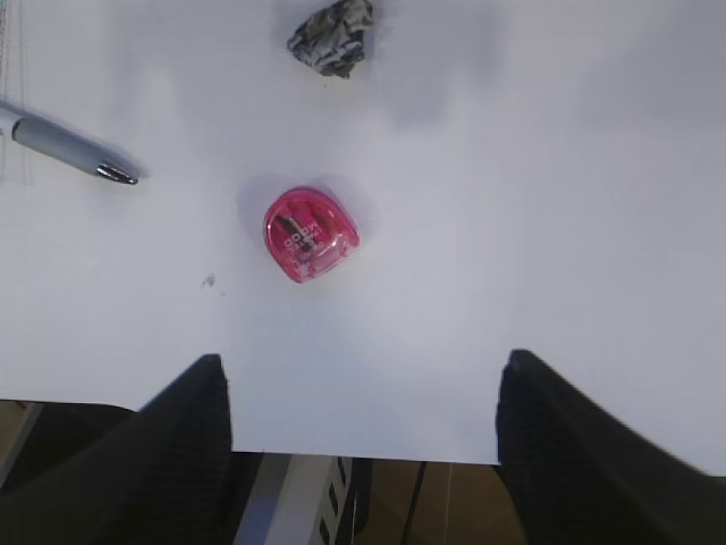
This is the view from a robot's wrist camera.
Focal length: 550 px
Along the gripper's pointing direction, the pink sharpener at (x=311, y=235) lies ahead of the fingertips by 13 cm.
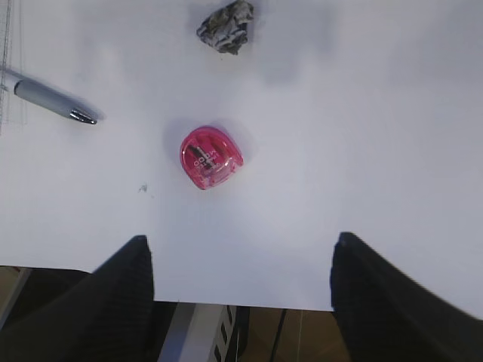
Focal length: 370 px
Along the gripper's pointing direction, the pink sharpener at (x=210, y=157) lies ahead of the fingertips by 13 cm.
